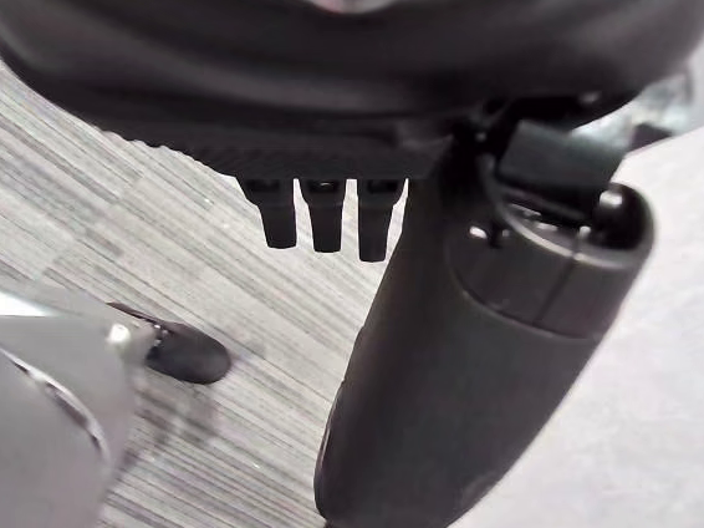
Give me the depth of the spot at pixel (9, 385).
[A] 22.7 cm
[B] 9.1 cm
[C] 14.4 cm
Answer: C
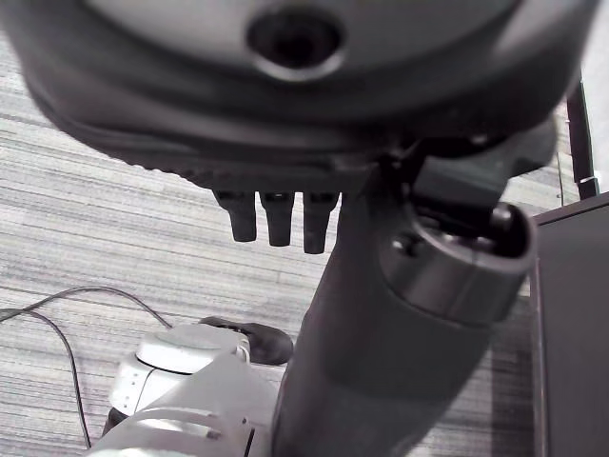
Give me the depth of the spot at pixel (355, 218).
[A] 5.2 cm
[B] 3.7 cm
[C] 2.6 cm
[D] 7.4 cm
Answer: D
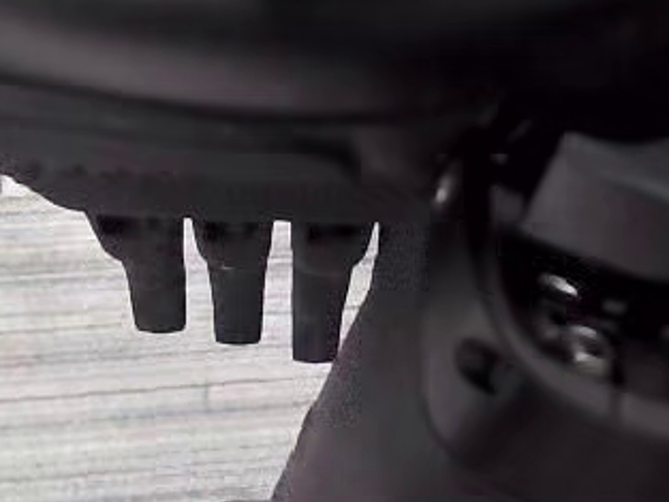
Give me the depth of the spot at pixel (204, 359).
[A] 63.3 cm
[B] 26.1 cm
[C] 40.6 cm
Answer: A
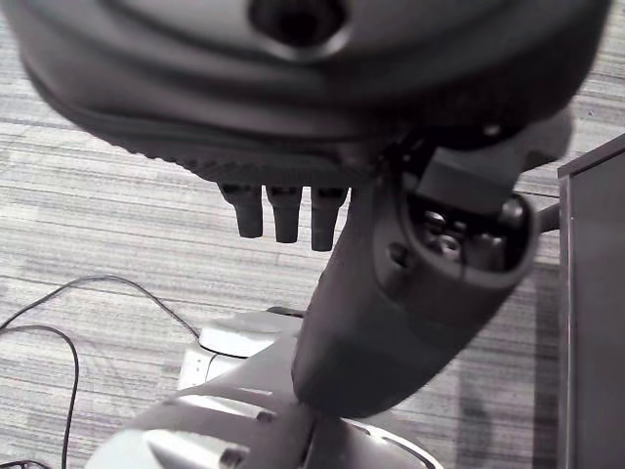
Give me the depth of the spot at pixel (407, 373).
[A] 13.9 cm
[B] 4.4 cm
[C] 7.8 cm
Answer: C
